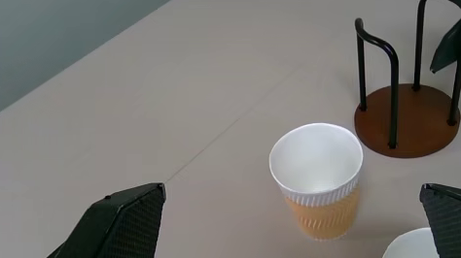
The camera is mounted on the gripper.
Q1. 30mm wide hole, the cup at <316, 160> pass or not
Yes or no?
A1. no

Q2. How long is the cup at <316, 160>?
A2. 98mm

